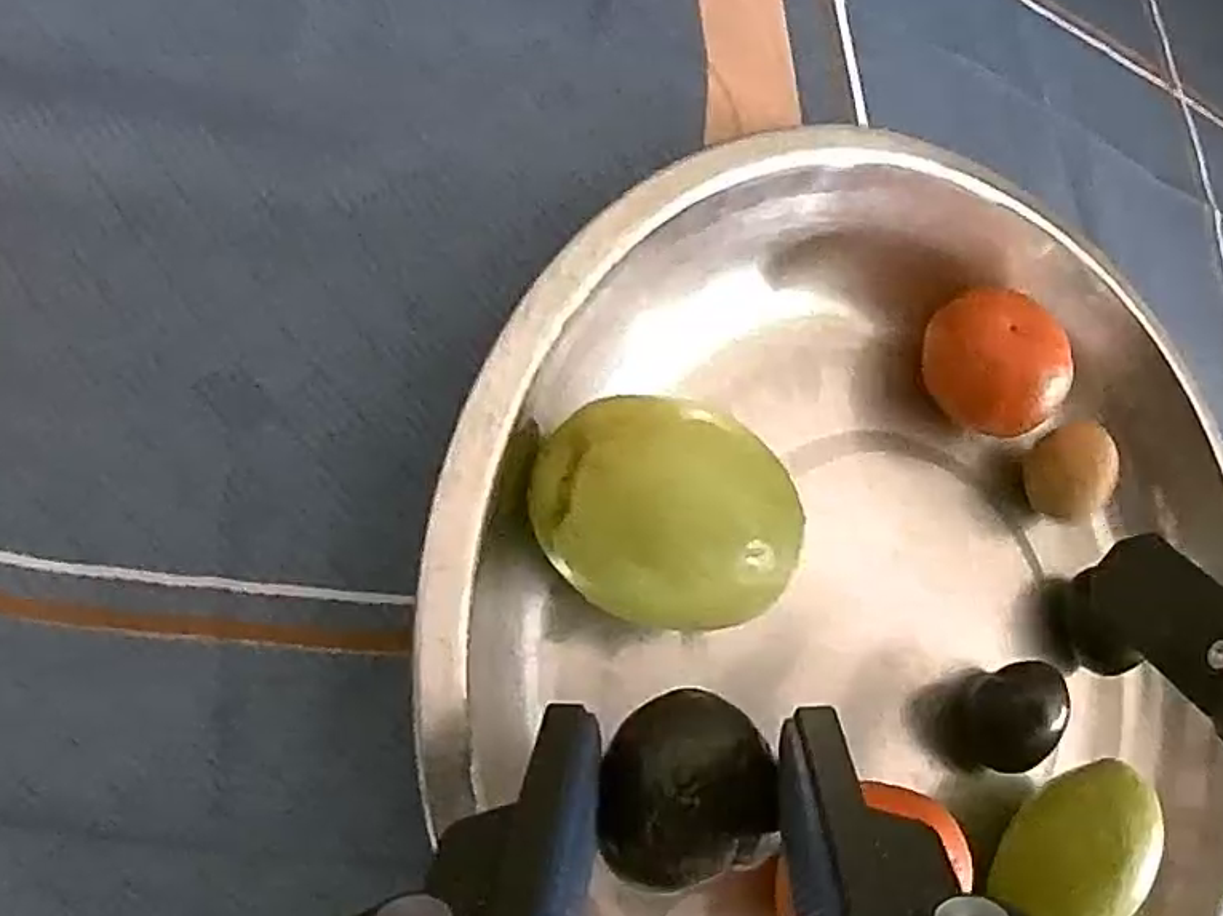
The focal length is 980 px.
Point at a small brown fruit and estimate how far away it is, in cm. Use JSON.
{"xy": [1075, 464], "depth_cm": 23.0}
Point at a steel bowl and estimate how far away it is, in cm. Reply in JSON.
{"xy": [772, 277], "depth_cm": 20.7}
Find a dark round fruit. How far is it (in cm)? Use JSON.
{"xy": [683, 774], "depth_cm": 11.7}
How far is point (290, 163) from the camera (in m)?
0.166
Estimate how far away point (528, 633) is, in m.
0.168
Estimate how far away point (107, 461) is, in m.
0.143
